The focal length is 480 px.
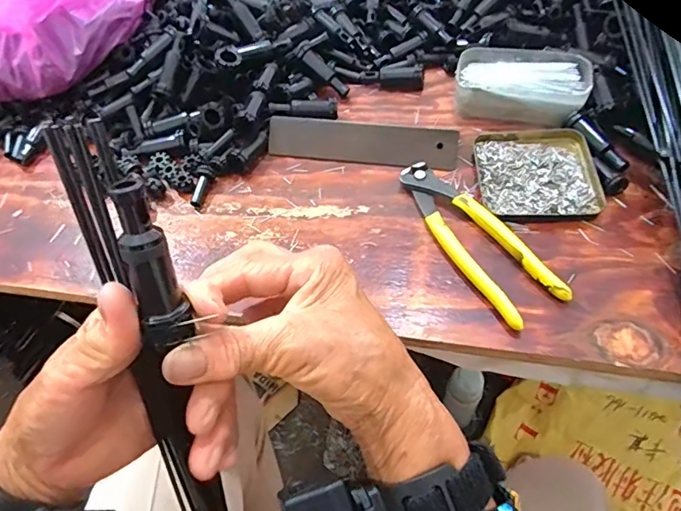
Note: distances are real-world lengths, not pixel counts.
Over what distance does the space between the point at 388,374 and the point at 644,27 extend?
38.4 cm

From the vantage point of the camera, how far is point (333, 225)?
413 millimetres

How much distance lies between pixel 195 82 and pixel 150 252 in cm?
33.7

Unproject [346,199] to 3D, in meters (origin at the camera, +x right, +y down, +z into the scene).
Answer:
(0.006, -0.049, 0.428)

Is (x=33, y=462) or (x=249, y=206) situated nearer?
(x=33, y=462)

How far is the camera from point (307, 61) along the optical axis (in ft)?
1.64

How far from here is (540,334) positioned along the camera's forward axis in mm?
341

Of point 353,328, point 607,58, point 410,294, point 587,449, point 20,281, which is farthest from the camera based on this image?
point 587,449

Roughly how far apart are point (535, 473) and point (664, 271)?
0.800 feet

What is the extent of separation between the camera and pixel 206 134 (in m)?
0.47

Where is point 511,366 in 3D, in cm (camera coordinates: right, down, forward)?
(14.2, 9.3, 40.3)

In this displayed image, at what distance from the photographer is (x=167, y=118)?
48.0cm

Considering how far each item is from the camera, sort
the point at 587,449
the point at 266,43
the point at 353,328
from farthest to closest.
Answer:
the point at 587,449
the point at 266,43
the point at 353,328

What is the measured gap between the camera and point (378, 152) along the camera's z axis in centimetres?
44.9

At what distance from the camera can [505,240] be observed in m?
0.38

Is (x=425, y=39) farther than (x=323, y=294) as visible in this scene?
Yes

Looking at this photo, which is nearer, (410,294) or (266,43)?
(410,294)

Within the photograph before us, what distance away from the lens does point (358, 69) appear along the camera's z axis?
20.36 inches

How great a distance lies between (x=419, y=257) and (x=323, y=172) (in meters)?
0.13

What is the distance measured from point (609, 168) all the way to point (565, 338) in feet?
0.53

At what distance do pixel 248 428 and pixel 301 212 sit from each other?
26.0cm

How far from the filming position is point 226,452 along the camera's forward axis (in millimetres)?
241

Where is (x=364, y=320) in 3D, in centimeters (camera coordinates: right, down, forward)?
(1.2, 3.2, 23.8)
